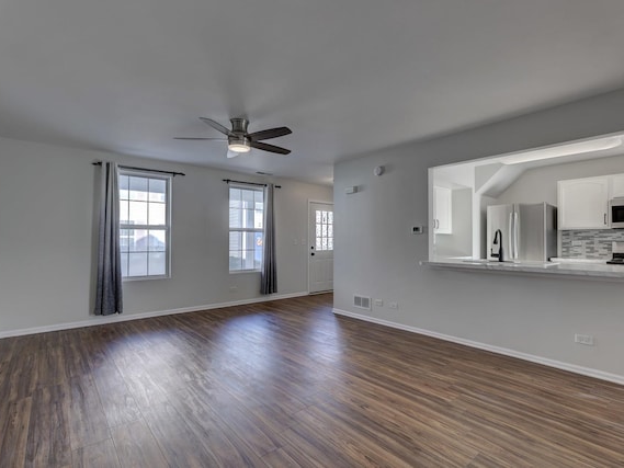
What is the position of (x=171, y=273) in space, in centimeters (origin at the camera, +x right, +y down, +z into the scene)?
(-241, 68, 564)

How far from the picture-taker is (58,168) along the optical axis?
470 cm

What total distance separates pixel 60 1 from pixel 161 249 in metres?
4.23

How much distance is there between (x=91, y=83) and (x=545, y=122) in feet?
14.0

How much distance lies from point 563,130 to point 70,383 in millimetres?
5177

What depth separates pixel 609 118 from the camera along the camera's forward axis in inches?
114

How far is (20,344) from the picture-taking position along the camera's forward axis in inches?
159

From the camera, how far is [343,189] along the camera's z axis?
219 inches

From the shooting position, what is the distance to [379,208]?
4.95 meters

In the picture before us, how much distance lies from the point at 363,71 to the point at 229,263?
4.68m

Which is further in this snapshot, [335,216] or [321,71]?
[335,216]

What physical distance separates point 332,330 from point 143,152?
3.91 metres

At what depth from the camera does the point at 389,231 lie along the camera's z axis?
4795mm

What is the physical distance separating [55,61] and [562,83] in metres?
4.04

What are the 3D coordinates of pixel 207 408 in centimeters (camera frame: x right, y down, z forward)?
(-78, 132, 247)

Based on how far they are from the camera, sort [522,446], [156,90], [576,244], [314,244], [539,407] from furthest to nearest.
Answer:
[314,244] > [576,244] > [156,90] > [539,407] > [522,446]

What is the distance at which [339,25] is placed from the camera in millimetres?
2009

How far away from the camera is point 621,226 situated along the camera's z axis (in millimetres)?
4478

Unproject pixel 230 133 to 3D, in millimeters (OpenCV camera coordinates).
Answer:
(-836, -1043, 3379)

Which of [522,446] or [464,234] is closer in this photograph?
[522,446]

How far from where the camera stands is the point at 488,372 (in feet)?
10.2

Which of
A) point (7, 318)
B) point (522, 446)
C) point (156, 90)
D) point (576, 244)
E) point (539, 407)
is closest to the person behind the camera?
point (522, 446)

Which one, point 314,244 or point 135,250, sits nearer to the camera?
point 135,250
